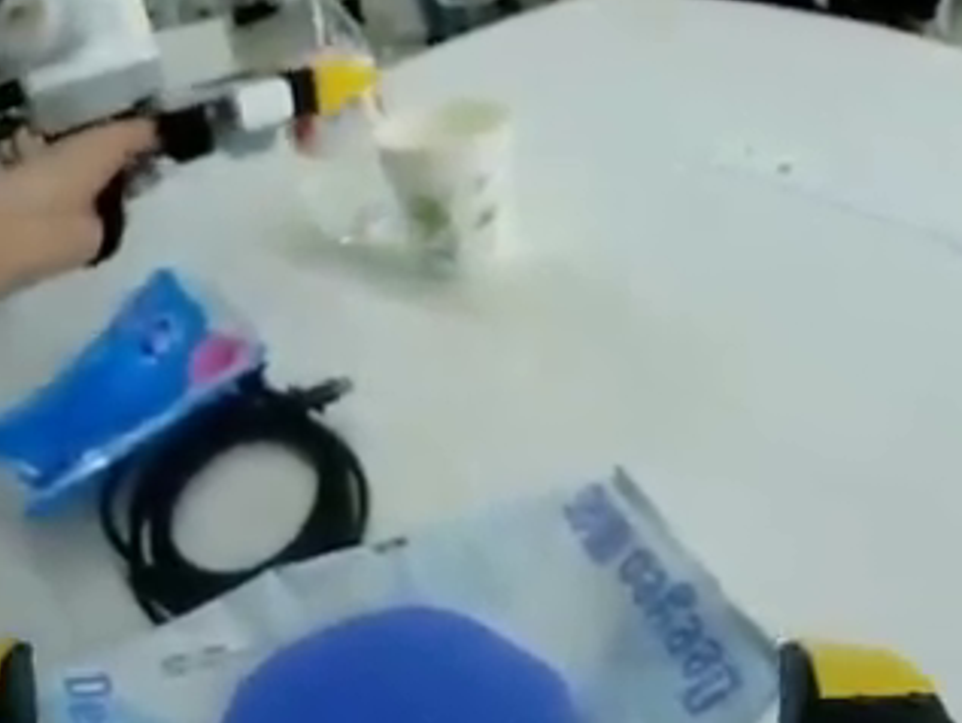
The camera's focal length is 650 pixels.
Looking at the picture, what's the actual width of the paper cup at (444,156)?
I'd say 6.0 cm.
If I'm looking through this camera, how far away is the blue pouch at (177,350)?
Roughly 29.7 cm from the viewpoint.
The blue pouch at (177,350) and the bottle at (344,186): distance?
Somewhere around 14.3 cm.
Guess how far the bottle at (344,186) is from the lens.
Somewhere near 36.9 cm.
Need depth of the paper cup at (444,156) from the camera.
I'd say 29.3 cm.
